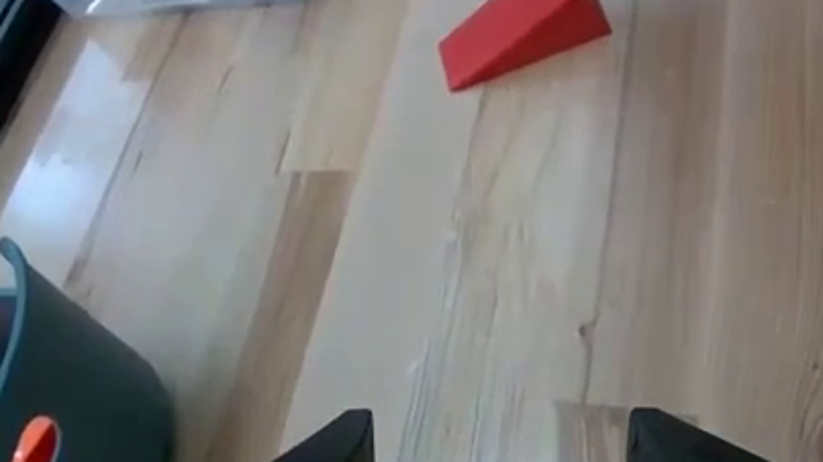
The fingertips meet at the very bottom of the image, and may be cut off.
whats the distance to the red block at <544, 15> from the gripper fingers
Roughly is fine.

~0.19 m

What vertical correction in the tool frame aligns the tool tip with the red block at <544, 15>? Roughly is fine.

0.08 m up

